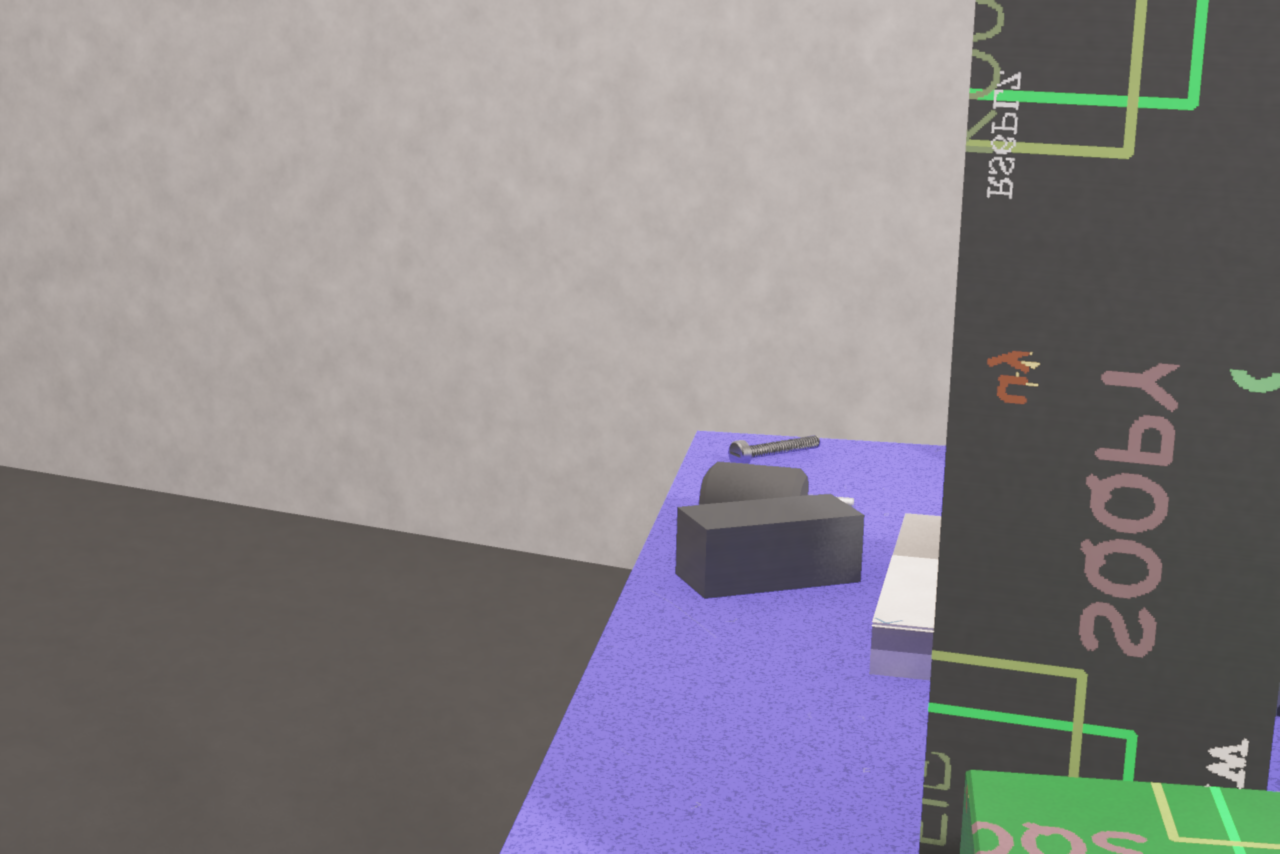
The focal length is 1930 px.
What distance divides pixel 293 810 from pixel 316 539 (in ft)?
3.704

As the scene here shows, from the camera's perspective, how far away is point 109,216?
375.3cm

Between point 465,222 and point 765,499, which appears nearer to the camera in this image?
point 765,499

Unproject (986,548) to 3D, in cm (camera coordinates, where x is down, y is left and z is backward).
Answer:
(2.3, -6.6, -36.9)

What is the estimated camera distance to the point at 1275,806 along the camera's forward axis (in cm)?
33.7

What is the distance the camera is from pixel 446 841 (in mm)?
2432

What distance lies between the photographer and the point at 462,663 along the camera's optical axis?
301.1 cm

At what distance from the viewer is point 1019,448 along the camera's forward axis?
36.3 cm

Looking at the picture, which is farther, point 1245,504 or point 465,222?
point 465,222

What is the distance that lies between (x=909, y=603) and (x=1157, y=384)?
271 millimetres

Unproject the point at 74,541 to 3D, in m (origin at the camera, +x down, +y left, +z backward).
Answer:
(0.210, 1.035, -3.541)

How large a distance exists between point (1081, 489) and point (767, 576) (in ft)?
1.035

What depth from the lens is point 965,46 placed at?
9.901ft

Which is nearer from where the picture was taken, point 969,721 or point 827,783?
point 969,721

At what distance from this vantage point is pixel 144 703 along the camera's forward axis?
283.0 centimetres

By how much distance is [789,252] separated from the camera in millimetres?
3211

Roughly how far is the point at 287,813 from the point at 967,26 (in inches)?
61.65
